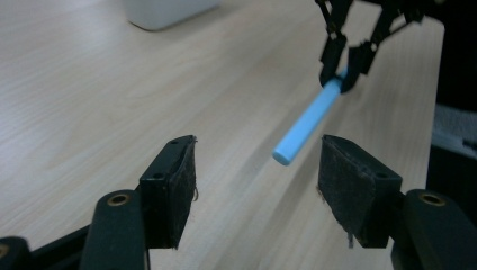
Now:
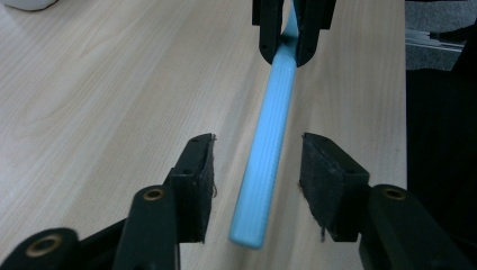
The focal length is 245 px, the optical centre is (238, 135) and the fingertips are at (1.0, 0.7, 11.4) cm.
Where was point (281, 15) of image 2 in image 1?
[339, 60]
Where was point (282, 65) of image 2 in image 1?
[331, 90]
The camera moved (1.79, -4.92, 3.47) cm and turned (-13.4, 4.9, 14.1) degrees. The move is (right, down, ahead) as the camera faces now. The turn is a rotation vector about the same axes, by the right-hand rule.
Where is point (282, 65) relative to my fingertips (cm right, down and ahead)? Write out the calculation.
Match in image 1: (331, 90)
Lens distortion: small
Without the rotation = (331, 90) rotated by (13.4, -4.9, -14.1) degrees = (293, 9)
Disparity in y = 9 - 65 = -56 px
Pixels from centre = 9 - 135 = -126 px
Depth = (focal length * move down - pixels from centre * move ahead) / disparity = (245 * (-4.92) - (-126) * 3.47) / (-56) = (-1205.4 - (-437.22)) / (-56) = -768.18 / (-56) = 13.7 cm
Right of the camera = (x - centre x) * depth / focal length = (282 - 238) * 13.7 / 245 = 2.5 cm
Down from the camera = (y - centre y) * depth / focal length = (65 - 135) * 13.7 / 245 = -3.9 cm
Offset = (right, down, depth) - fingertips = (2.5, -3.9, 13.7) - (1.0, 0.7, 11.4) = (1.5, -4.6, 2.3) cm
Between the fingers? no
